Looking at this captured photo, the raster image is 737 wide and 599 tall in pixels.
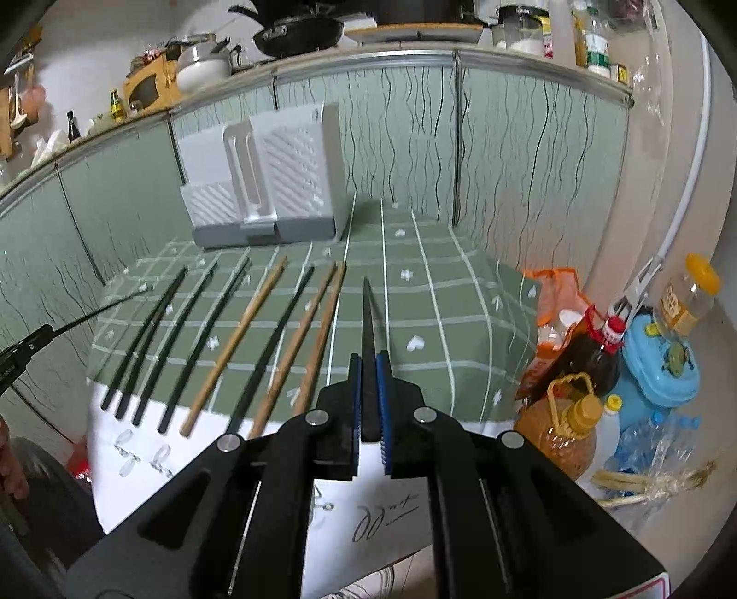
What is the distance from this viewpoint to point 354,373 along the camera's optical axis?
0.357 ft

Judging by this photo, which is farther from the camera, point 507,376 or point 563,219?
point 563,219

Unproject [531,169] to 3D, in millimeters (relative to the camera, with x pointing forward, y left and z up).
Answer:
(523, -381, 286)

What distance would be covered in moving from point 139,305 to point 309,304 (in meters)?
0.263

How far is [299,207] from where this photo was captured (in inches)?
13.72

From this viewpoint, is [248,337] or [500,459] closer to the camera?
[500,459]

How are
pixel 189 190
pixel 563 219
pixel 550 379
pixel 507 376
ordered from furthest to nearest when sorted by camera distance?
pixel 563 219 → pixel 550 379 → pixel 189 190 → pixel 507 376

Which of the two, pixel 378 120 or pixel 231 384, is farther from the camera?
pixel 378 120

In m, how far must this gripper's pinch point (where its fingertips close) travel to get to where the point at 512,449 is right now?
0.079

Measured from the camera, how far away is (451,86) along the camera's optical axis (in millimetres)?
471

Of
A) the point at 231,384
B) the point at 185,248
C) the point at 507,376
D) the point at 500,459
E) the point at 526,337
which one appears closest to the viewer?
the point at 500,459

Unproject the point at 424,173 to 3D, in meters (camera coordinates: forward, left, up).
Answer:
(0.626, -0.141, 0.291)

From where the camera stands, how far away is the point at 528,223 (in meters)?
0.606

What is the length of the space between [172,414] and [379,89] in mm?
687

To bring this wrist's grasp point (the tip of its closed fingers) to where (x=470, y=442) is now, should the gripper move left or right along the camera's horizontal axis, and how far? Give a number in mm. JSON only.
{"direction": "right", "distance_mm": 28}

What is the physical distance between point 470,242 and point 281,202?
254 mm

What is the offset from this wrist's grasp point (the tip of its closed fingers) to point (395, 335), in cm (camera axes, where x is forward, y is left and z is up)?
(12.0, -2.6, 0.1)

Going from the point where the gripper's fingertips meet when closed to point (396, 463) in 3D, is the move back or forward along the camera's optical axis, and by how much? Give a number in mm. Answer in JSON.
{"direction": "back", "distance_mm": 63}

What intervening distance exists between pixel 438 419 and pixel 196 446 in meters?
0.194

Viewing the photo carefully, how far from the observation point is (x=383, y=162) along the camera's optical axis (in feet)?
2.087

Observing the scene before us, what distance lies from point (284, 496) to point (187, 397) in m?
0.211

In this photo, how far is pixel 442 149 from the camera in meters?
0.575

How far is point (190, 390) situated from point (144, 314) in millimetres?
168

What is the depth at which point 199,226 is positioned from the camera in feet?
1.244

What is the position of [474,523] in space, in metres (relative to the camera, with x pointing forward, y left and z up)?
(0.041, -0.023, -0.048)

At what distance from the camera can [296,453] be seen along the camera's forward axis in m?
0.064

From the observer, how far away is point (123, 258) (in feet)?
2.075
